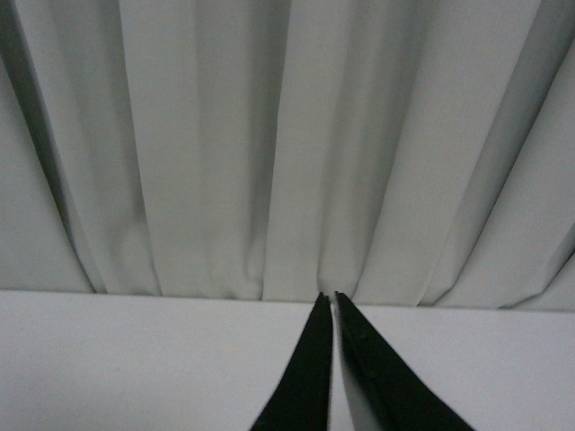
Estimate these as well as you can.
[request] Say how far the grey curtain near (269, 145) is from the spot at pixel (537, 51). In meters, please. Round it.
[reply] 0.26 m
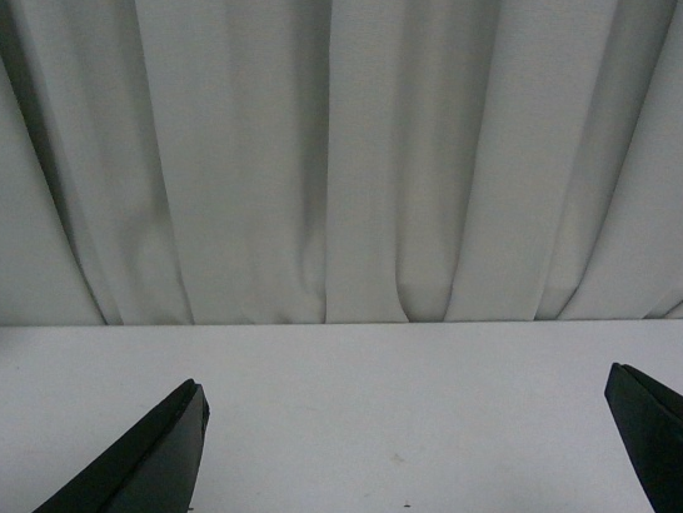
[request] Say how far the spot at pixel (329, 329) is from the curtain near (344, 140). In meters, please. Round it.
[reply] 0.22 m
